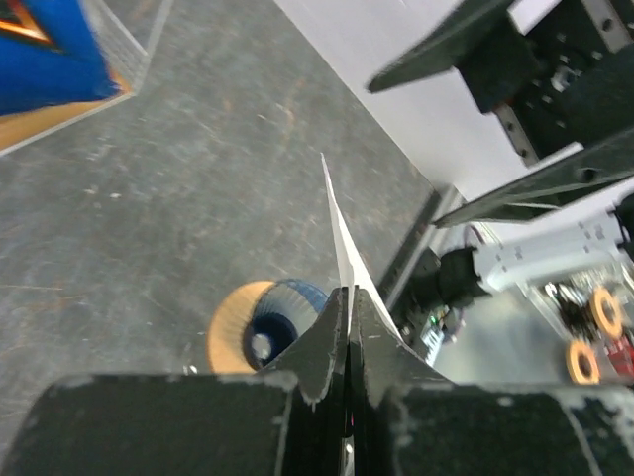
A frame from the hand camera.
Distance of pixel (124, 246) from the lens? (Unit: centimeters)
51.0 cm.
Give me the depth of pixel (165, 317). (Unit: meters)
0.507 m.
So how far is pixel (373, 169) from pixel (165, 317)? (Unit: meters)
0.467 m.
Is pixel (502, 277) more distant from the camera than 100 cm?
No.
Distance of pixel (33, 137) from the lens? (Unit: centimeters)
49.6 cm.
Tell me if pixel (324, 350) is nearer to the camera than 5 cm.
No.
